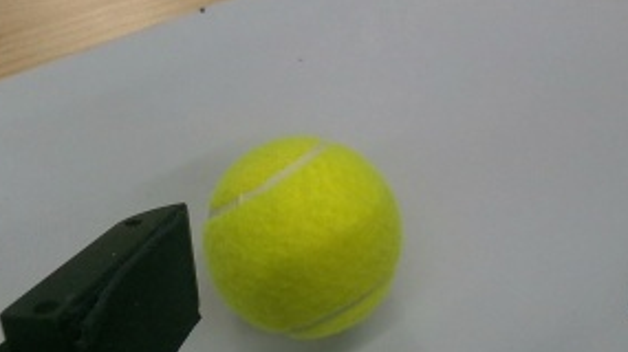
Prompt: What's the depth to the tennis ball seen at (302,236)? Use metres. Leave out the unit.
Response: 0.132

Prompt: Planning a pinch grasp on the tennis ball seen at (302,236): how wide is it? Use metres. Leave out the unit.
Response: 0.059

